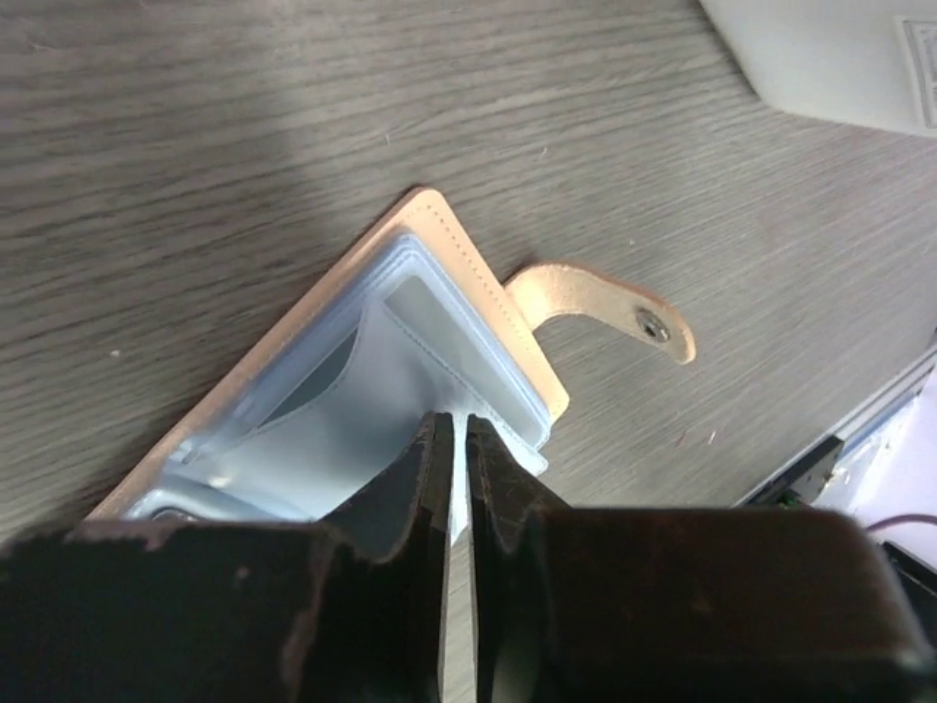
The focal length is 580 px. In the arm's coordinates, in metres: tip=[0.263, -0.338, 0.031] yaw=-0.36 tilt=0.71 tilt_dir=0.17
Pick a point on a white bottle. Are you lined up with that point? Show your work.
White bottle: at (854, 62)
Where the gripper would land if it went straight down: (441, 411)
Error right in the image: about 0.098 m
Error up in the image: about 0.084 m
Image right, in the arm's axes = (cos(yaw), sin(yaw)) = (cos(-0.36), sin(-0.36)) = (0.936, -0.352)
Image up, in the arm's axes = (-sin(yaw), cos(yaw)) = (0.352, 0.936)
Move = error right * image right + error up * image up = 0.098 * (0.936, -0.352) + 0.084 * (0.352, 0.936) = (0.121, 0.044) m
Target = tip + move = (0.263, -0.338) + (0.121, 0.044) = (0.384, -0.294) m
Distance to move = sqrt(0.121^2 + 0.044^2) = 0.129 m
Lined up (within 0.02 m)? 0.129 >= 0.02, so no
